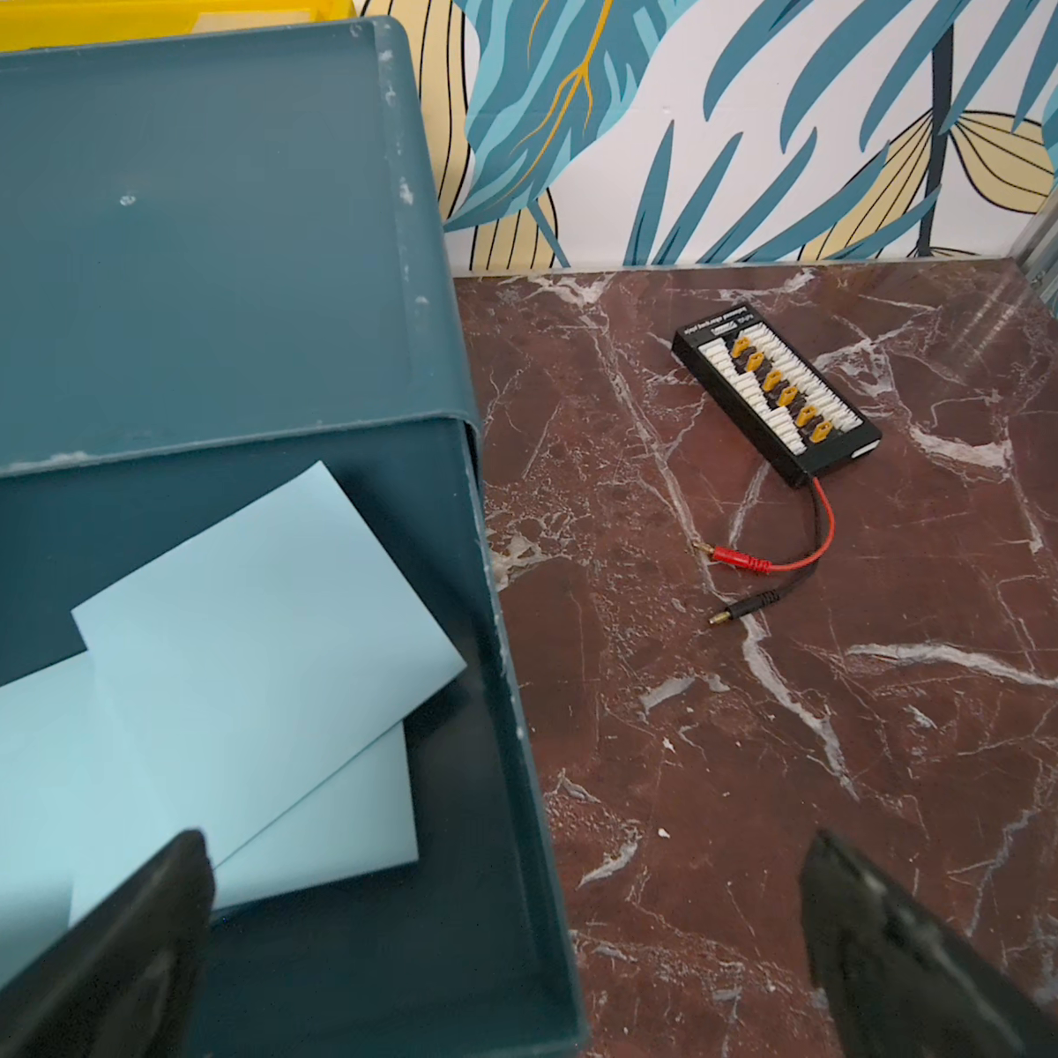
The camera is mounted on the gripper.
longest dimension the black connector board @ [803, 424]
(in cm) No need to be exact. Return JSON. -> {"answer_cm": 14}
